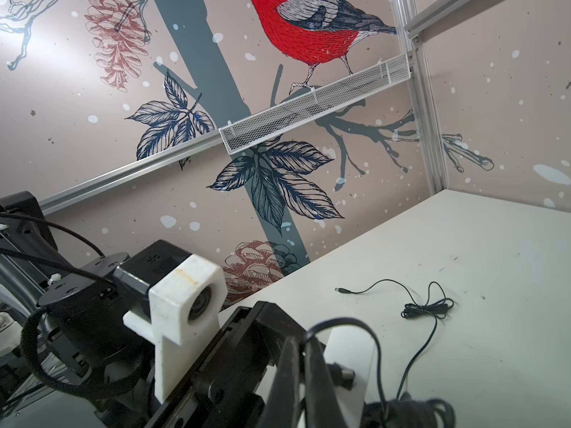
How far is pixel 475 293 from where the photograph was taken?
0.353 metres

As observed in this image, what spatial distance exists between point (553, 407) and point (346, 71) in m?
0.664

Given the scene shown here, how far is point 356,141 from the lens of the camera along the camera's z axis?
0.661 m

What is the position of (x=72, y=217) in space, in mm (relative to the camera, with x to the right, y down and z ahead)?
(-469, 6, 568)

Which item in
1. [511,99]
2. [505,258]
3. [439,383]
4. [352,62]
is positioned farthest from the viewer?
[352,62]

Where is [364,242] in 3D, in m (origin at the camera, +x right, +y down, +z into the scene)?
(0.206, 0.068, 0.612)

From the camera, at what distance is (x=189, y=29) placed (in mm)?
532

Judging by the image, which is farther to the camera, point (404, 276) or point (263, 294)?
point (263, 294)

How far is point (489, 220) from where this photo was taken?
0.479 m

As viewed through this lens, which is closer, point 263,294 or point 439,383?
point 439,383

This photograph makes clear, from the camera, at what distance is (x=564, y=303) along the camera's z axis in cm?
28.7

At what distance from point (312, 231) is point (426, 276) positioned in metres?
0.327

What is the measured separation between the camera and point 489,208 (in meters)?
0.509

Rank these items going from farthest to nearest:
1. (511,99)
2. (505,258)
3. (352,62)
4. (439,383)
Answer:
1. (352,62)
2. (511,99)
3. (505,258)
4. (439,383)

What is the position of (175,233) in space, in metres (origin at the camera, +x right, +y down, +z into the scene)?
(-0.268, 0.045, 0.620)

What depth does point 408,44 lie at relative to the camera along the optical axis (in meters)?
0.598

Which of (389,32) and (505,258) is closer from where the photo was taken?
(505,258)

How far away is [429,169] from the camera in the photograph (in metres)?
0.713

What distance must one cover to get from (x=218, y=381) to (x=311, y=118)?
513 millimetres

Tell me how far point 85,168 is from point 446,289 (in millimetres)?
747

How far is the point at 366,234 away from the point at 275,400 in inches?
24.27

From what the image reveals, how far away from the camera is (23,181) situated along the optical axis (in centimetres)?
53.5

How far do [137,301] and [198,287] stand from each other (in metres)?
0.033
